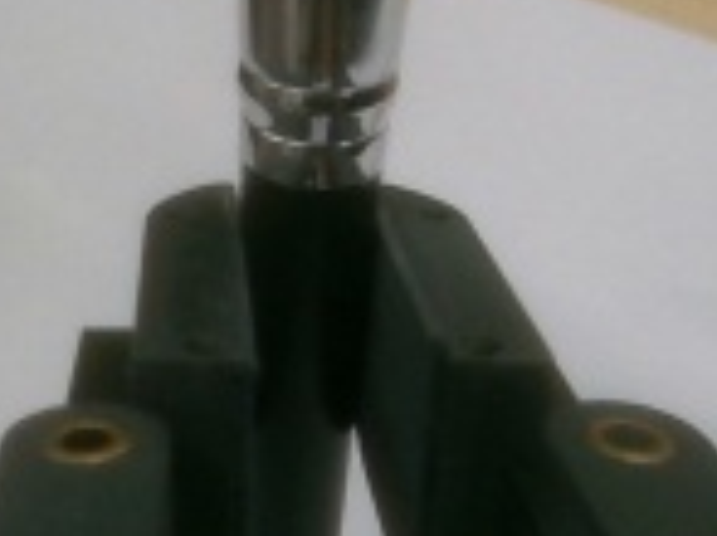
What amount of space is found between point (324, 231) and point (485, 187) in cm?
27.9

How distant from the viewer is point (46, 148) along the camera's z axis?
365mm

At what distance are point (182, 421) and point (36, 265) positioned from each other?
0.259m

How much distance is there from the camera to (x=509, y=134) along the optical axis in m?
0.382

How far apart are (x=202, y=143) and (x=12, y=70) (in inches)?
3.81

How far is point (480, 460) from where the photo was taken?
7.5 cm

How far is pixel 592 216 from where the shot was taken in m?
0.345

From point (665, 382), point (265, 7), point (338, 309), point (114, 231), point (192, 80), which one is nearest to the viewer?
point (265, 7)

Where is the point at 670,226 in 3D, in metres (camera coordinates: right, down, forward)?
(0.094, -0.013, 0.342)

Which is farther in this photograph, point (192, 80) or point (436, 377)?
point (192, 80)

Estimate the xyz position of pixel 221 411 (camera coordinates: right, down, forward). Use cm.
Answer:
(-0.9, 1.0, 7.1)

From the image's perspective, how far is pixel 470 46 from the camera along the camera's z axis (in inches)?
17.03

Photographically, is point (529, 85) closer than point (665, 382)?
No

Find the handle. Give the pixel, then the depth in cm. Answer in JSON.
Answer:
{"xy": [290, 421], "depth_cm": 9.0}

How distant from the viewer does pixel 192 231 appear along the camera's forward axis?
0.087 m

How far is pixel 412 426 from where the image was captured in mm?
78

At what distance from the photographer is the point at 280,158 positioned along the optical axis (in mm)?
74
